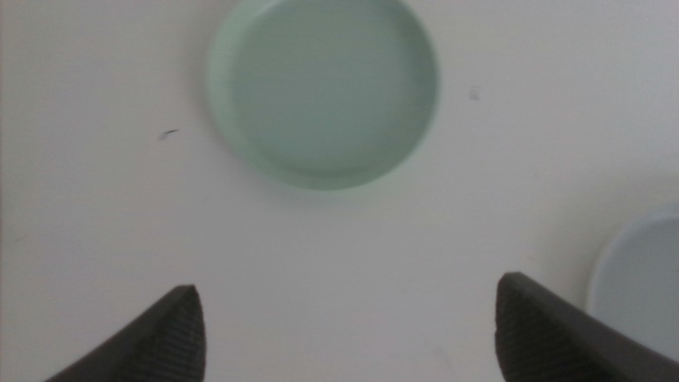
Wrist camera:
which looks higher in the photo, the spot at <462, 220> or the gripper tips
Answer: The spot at <462, 220> is higher in the photo.
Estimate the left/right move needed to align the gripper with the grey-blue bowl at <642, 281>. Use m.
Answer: Should be 0.220 meters to the right.
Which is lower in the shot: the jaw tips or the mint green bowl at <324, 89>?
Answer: In the shot, the jaw tips appear lower than the mint green bowl at <324, 89>.
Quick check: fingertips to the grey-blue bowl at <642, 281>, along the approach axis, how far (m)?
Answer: Roughly 0.203 meters.
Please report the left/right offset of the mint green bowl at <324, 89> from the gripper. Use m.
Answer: Maybe 0.016 meters to the left.
